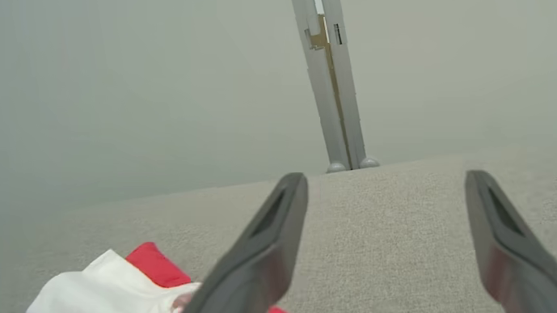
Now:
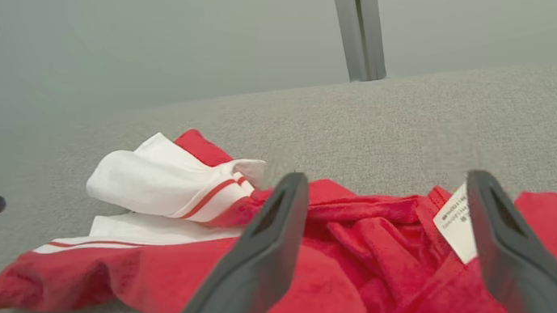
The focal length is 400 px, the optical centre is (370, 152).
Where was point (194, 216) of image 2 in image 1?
out of view
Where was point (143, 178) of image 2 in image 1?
[82, 310]
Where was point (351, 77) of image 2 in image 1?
[331, 158]
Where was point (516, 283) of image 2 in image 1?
on the gripper
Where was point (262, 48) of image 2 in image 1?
[241, 134]
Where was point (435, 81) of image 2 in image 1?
[406, 174]
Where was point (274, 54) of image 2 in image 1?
[253, 139]
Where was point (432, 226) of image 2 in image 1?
out of view
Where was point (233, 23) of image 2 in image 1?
[212, 110]
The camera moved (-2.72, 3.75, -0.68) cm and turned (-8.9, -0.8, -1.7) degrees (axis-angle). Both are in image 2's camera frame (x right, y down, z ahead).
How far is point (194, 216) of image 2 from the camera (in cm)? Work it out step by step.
Match in image 1: out of view, so can't triangulate
Depth by eye: about 25.7 cm
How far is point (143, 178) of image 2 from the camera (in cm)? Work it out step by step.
Match in image 1: (82, 310)
Lens distortion: too large to triangulate
Depth by eye: about 27.2 cm
